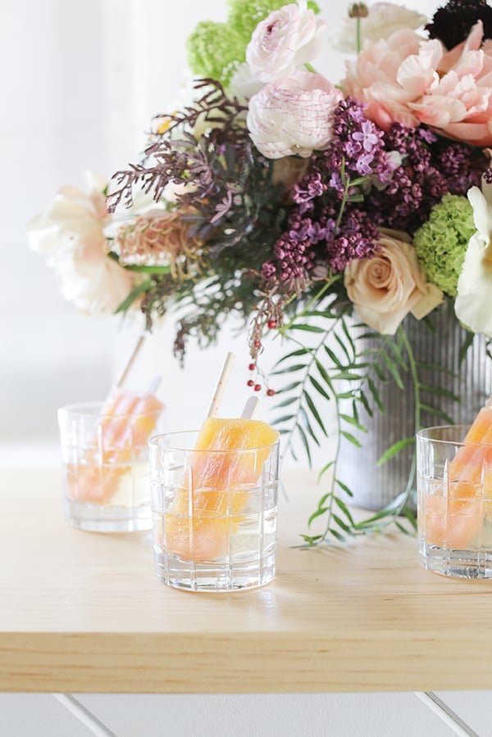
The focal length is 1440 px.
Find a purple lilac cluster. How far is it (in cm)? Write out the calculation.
Pixel: (382, 188)
Endpoints: (262, 267), (459, 142)
Span in pixels = √((459 − 262)² + (267 − 142)²) = 233 px
Actual span ≈ 15.7 cm
Depth = focal length × actual span ÷ span in pixels = 1440 × 15.7 ÷ 233 = 97.0 cm
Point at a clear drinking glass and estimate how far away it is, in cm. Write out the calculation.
Pixel: (213, 513)
Endpoints: (195, 431), (230, 590)
Span in pixels = √((230 − 195)² + (590 − 431)²) = 163 px
Actual span ≈ 10.3 cm
Depth = focal length × actual span ÷ span in pixels = 1440 × 10.3 ÷ 163 = 91.0 cm
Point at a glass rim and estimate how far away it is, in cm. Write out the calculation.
Pixel: (191, 449)
Endpoints: (148, 440), (278, 446)
Span in pixels = √((278 − 148)² + (446 − 440)²) = 130 px
Actual span ≈ 8.5 cm
Depth = focal length × actual span ÷ span in pixels = 1440 × 8.5 ÷ 130 = 94.2 cm
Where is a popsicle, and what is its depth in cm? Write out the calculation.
Pixel: (216, 483)
Endpoints: (184, 558), (254, 401)
Span in pixels = √((254 − 184)² + (558 − 401)²) = 172 px
Actual span ≈ 10.8 cm
Depth = focal length × actual span ÷ span in pixels = 1440 × 10.8 ÷ 172 = 90.4 cm
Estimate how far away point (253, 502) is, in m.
0.909
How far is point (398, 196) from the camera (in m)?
0.981
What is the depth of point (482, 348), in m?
1.040
